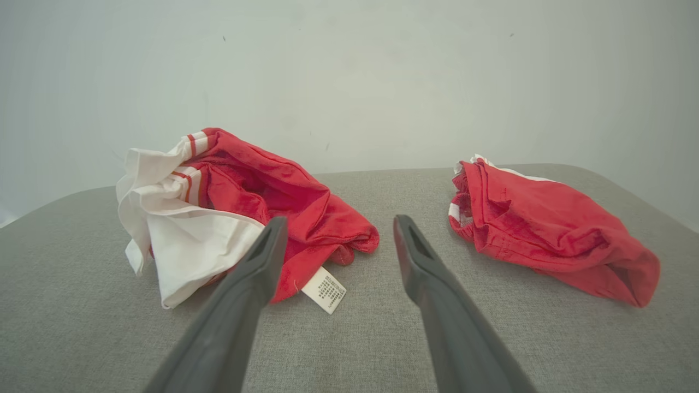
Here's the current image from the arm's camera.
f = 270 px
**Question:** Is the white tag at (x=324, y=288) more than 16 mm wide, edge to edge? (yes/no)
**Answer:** Yes

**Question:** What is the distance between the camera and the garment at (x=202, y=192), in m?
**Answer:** Roughly 0.247 m

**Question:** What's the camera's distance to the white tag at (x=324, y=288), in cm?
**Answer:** Roughly 22.8 cm

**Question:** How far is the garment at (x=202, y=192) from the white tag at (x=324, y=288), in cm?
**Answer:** Roughly 14.2 cm

